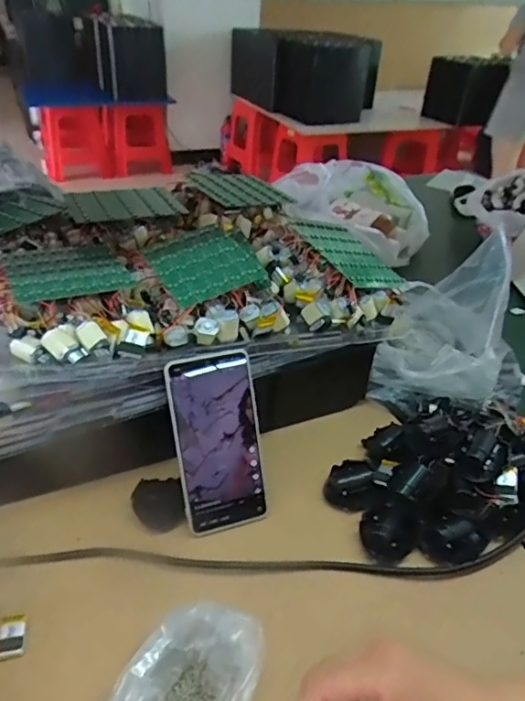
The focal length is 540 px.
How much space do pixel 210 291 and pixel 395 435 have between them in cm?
25.6

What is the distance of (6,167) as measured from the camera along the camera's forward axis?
0.698 meters

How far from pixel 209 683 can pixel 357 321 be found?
13.64 inches

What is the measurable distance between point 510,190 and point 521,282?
0.371 metres

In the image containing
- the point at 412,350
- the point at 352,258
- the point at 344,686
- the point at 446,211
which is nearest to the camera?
the point at 344,686

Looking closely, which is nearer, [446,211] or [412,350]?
[412,350]

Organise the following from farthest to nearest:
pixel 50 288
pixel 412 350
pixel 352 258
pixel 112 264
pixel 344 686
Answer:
1. pixel 412 350
2. pixel 352 258
3. pixel 112 264
4. pixel 50 288
5. pixel 344 686

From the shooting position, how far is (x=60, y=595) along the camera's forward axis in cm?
46.1

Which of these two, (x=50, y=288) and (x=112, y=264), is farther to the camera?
(x=112, y=264)

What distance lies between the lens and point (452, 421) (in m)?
0.596

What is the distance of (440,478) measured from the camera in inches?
20.62

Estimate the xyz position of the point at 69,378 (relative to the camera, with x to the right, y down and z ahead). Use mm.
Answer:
(-164, 24, 461)

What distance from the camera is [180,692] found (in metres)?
0.395

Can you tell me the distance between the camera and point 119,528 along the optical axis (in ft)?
1.666

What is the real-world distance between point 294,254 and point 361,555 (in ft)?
1.027

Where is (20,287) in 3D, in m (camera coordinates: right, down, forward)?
(-0.219, -0.057, 0.490)

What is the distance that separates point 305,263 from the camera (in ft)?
1.944

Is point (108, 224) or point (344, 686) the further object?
point (108, 224)

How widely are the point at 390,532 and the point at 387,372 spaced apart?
0.218 m

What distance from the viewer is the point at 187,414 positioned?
0.490 m

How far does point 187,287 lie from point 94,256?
0.124 meters

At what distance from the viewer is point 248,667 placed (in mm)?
386

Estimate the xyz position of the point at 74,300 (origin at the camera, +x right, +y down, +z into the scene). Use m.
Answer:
(-0.170, -0.045, 0.489)
